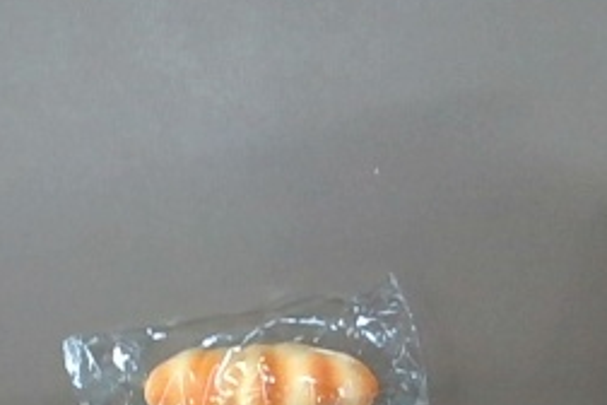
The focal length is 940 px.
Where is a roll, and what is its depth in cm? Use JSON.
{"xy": [258, 396], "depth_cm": 51.8}
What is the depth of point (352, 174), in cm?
53.3
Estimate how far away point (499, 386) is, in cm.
54.5
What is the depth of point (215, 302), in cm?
53.9
